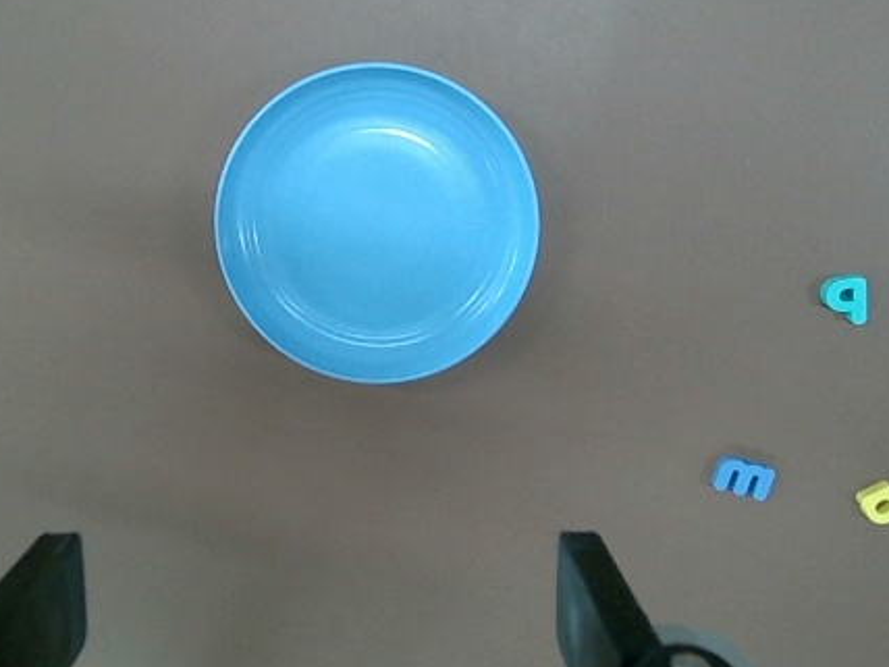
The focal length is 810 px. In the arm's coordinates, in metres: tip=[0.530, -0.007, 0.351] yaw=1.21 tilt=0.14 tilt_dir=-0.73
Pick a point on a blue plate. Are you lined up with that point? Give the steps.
Blue plate: pixel (379, 200)
Spot straight below the gripper: (386, 222)
Offset right in the picture: about -0.004 m
Offset up in the picture: about 0.013 m
Picture right, in the arm's axes = (cos(yaw), sin(yaw)) = (cos(1.21), sin(1.21)) = (0.353, 0.936)
Picture up, in the arm's axes = (-sin(yaw), cos(yaw)) = (-0.936, 0.353)
Move = offset right * picture right + offset up * picture up = -0.004 * (0.353, 0.936) + 0.013 * (-0.936, 0.353) = (-0.014, 0.001) m
New position = tip + move = (0.530, -0.007) + (-0.014, 0.001) = (0.516, -0.006) m
Distance to move = sqrt((-0.014)^2 + 0.001^2) = 0.014 m
Lined up (within 0.02 m)? 0.014 < 0.02, so yes
